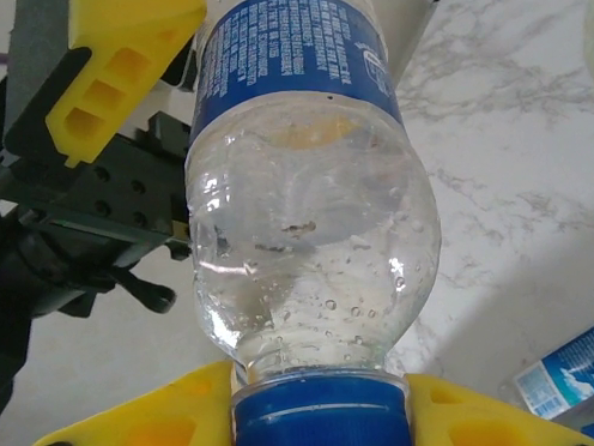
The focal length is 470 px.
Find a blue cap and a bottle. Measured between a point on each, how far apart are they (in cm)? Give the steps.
Blue cap: at (317, 435), depth ≈ 6.5 cm
Bottle: at (315, 222), depth ≈ 7.9 cm
Gap in the image plane ≈ 2.9 cm
Depth gap = 7.9 - 6.5 = 1.4 cm
Straight-line distance = √(gap in the image plane² + depth gap²) = √(2.9² + 1.4²) = 3.2 cm
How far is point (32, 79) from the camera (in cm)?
13.1
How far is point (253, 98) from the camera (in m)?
0.092
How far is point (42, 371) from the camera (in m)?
0.604
